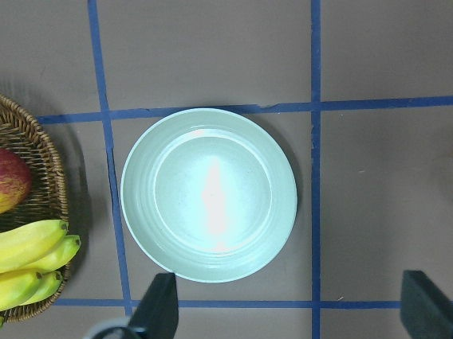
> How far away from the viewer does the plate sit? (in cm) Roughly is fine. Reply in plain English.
Maybe 43 centimeters.
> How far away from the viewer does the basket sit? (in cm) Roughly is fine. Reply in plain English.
Maybe 43 centimeters.
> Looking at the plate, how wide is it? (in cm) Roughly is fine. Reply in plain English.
Around 20 centimeters, I'd say.
